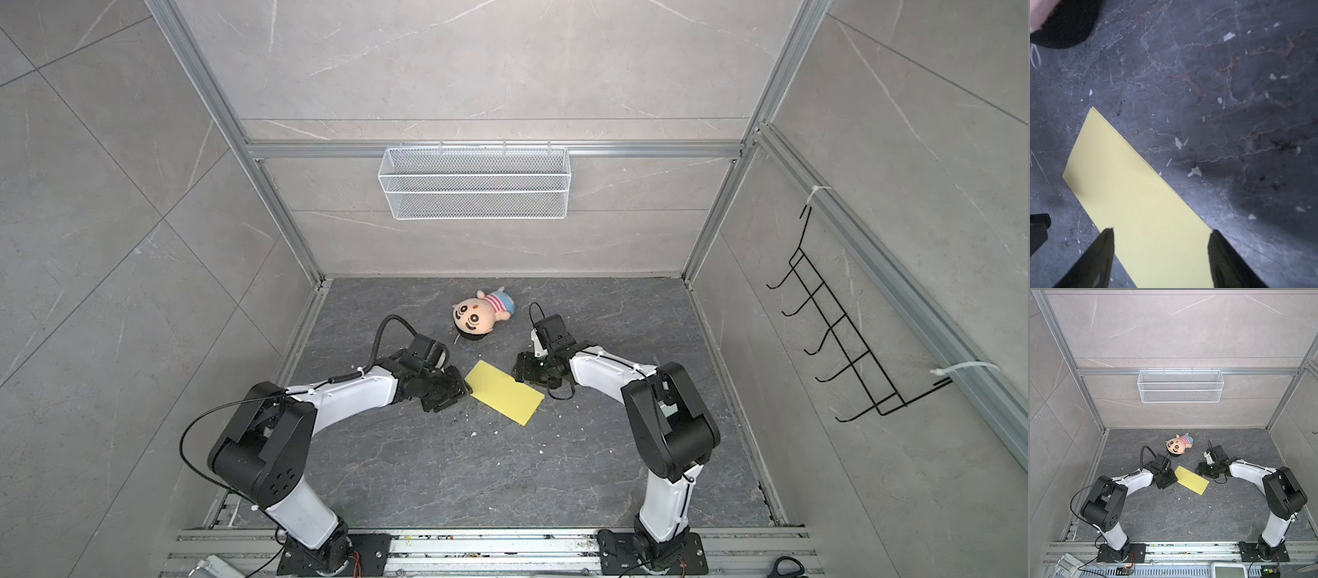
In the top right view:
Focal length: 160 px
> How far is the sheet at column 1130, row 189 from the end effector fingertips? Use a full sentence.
The Euclidean distance from the gripper fingertips to the sheet at column 1130, row 189 is 0.069 meters.
